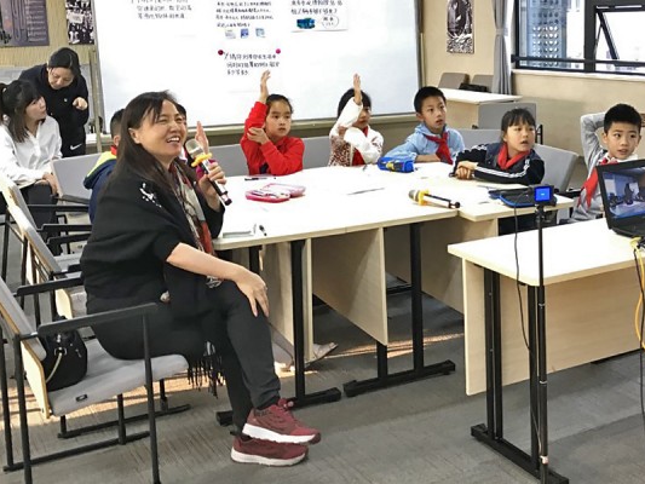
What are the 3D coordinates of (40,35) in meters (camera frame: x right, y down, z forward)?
(-3.40, -2.49, 11.26)

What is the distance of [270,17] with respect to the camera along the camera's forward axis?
6.10 m

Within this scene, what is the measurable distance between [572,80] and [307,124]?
3.07 meters

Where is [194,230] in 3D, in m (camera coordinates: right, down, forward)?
(-0.41, -0.04, 3.00)

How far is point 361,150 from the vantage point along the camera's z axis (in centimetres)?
466

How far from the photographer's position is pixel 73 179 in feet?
15.2

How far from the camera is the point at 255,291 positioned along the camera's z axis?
290cm

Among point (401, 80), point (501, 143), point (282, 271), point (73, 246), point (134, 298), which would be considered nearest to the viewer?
point (134, 298)

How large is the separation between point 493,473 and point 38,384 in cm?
137

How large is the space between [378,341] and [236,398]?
740 millimetres

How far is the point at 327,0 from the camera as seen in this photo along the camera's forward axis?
621cm

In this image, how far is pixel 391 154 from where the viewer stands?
466cm

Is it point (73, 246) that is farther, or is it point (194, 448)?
point (73, 246)

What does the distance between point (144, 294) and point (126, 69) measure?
3.26 meters

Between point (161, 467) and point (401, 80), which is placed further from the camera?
point (401, 80)

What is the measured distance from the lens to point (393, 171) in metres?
4.43

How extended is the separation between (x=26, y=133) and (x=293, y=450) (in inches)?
112

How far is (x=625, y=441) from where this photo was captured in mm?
3025

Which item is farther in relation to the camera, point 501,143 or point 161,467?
point 501,143

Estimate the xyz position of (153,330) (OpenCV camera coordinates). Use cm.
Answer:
(-51, 27, 283)

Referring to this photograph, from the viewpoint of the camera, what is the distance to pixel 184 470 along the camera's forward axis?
2.96 meters

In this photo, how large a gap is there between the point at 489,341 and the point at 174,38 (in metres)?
3.64

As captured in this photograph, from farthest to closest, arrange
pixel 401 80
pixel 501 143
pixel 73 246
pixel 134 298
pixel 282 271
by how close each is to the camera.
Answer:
pixel 401 80 > pixel 73 246 > pixel 501 143 > pixel 282 271 > pixel 134 298
